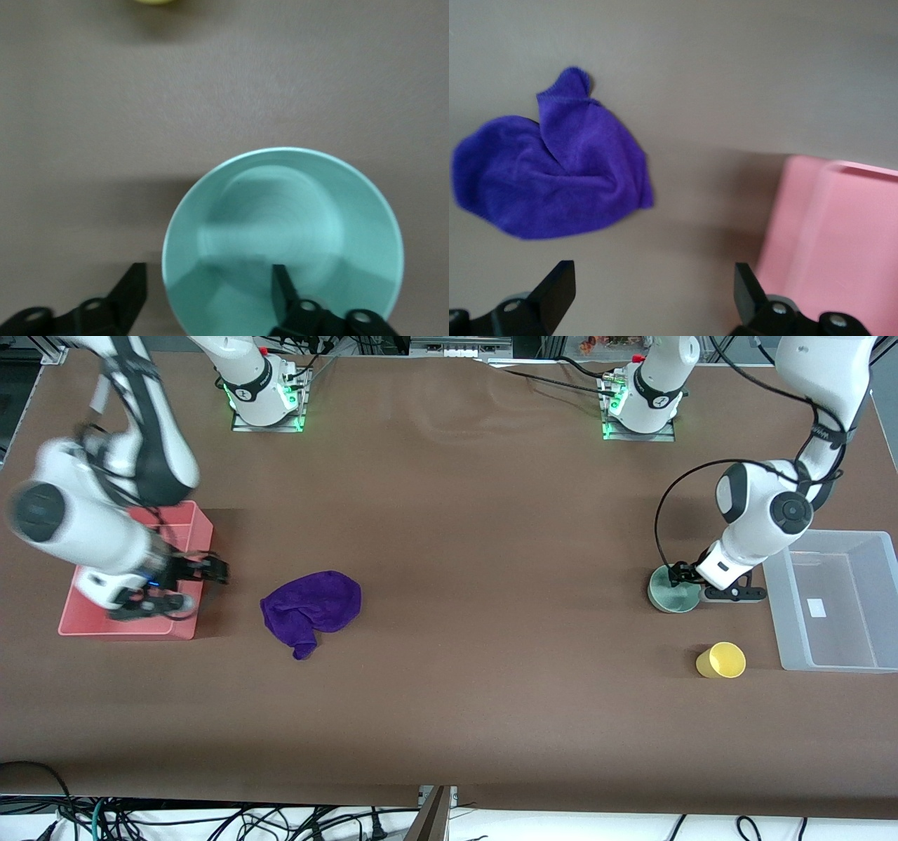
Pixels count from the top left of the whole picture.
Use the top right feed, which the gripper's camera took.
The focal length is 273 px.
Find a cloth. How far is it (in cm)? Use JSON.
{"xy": [555, 175], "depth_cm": 30.8}
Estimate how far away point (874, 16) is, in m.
0.29
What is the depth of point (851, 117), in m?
0.31
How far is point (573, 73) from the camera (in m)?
0.30
